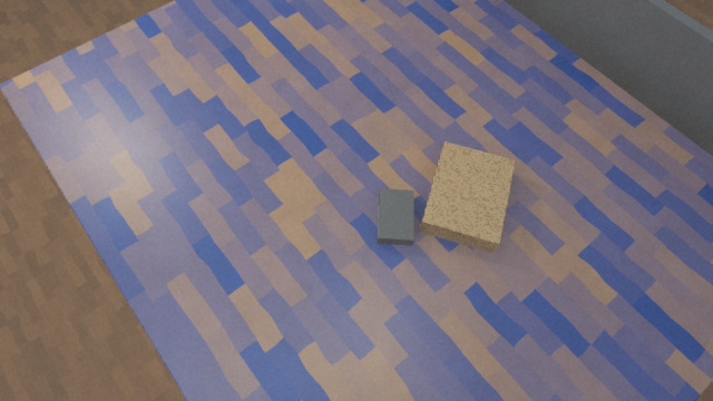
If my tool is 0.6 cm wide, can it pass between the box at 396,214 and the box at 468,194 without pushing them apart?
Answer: Yes.
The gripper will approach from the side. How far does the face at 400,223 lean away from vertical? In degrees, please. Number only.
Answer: 90
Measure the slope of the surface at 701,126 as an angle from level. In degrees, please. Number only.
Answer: 90
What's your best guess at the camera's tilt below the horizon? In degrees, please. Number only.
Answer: 63
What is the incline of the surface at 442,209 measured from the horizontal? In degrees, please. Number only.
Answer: 0
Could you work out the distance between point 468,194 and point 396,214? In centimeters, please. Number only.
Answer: 10.7
